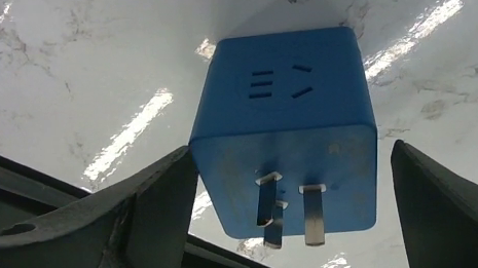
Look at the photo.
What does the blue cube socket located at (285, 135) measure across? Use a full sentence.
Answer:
A grasp on the blue cube socket located at (285, 135) requires a jaw opening of about 5.8 cm.
